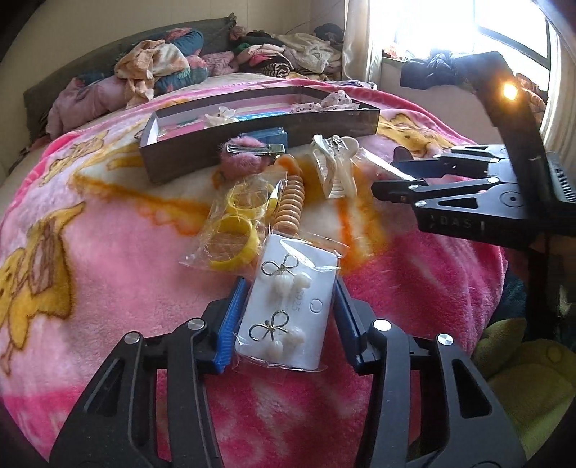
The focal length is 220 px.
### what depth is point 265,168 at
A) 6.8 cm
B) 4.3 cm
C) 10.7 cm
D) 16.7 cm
D

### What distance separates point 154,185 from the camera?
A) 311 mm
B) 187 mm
B

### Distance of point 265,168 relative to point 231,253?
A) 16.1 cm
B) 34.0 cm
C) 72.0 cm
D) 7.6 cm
D

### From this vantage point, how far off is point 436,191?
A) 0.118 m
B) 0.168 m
A

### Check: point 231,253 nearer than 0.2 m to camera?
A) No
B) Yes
B

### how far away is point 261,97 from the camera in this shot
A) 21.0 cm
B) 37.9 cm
B

